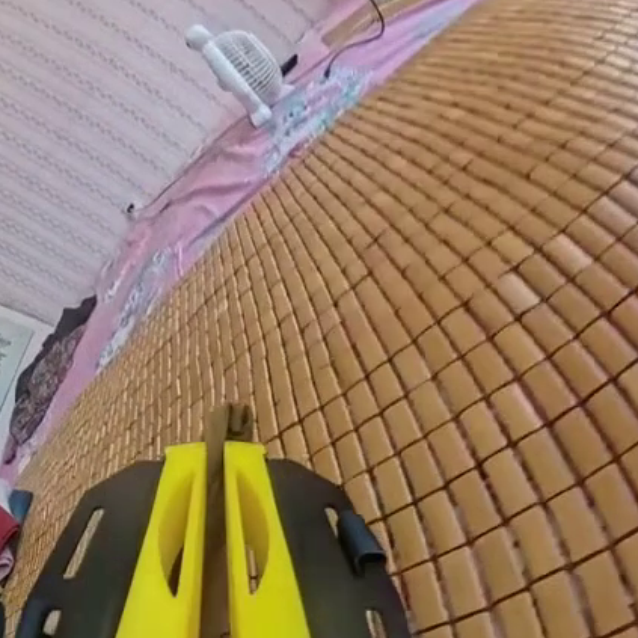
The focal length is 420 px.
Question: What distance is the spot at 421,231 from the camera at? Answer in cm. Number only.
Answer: 38.5

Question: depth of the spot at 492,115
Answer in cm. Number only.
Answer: 42.6

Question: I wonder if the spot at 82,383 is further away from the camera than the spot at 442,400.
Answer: yes

